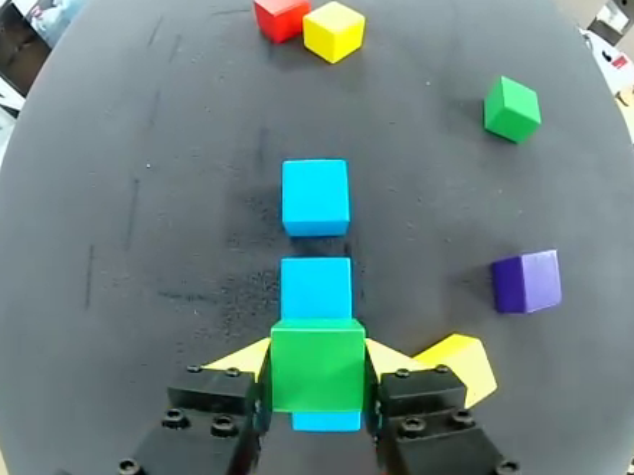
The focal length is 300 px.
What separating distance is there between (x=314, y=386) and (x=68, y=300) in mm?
179

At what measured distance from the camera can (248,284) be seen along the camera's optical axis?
158 millimetres

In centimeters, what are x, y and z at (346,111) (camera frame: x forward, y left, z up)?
(18.0, -1.9, 8.0)

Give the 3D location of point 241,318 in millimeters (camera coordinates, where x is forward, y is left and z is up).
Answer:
(154, 40, -43)

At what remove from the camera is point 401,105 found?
0.181 meters

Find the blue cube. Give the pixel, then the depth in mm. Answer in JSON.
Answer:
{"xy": [323, 421], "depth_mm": 115}

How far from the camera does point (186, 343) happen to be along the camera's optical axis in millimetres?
150

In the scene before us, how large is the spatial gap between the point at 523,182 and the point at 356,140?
0.394 ft

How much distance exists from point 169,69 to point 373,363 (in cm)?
23.9

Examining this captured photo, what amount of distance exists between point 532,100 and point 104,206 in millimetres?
297

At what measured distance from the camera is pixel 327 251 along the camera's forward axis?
162 millimetres

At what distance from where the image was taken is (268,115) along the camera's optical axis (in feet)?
0.588

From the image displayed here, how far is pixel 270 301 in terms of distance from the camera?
15.6 centimetres

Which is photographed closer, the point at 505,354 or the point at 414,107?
the point at 505,354

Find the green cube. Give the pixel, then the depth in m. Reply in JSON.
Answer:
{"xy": [317, 369], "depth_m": 0.094}

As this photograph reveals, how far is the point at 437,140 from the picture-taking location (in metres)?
0.176

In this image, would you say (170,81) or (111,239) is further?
(170,81)

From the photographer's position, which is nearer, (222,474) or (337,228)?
(222,474)

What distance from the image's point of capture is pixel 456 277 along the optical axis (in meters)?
0.158
